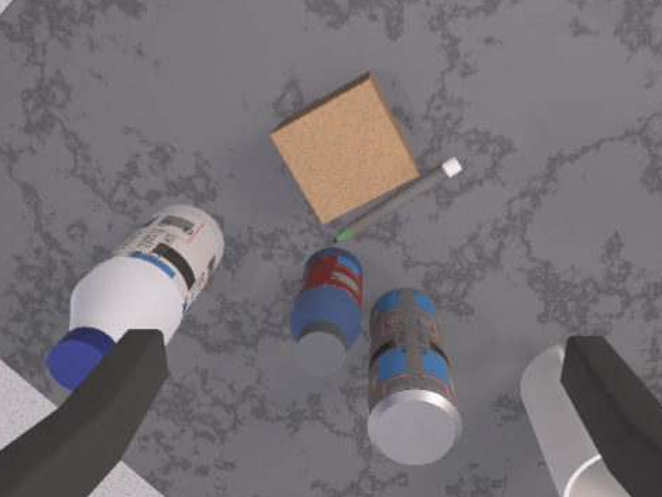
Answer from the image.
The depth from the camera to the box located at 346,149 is 33.8 centimetres.
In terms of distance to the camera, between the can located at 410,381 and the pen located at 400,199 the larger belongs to the pen.
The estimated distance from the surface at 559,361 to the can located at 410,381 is 16.6 centimetres.
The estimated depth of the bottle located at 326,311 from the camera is 34.3 centimetres.
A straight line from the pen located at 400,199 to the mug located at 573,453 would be 19.7 centimetres long.
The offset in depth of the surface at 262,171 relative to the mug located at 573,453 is 5.3 centimetres.
